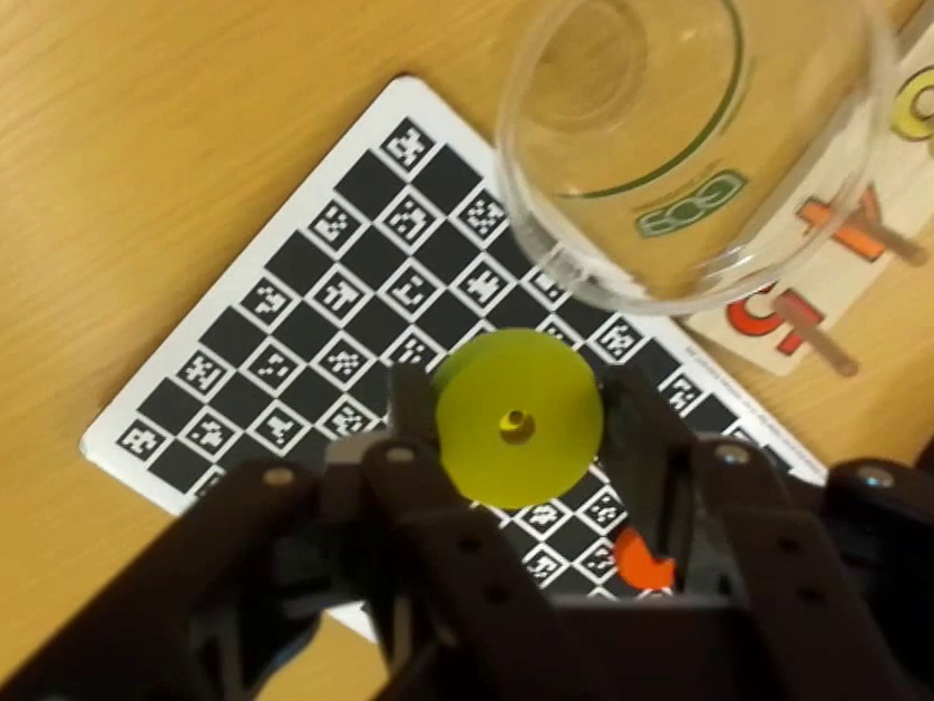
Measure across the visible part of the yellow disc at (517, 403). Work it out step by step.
True size ≈ 3.6 cm
Edge pixels: (507, 330), (532, 504)
Apparent size = √((532 - 507)² + (504 - 330)²) = 176 px
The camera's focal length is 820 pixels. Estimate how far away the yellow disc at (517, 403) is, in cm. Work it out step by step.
Distance = focal length · true size / apparent size = 820 · 3.6 / 176 = 16.8 cm
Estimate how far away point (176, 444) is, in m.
0.336
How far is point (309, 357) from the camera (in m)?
0.326
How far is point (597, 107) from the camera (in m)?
0.300
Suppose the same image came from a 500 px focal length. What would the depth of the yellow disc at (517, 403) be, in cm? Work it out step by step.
Distance = focal length · true size / apparent size = 500 · 3.6 / 176 = 10.2 cm
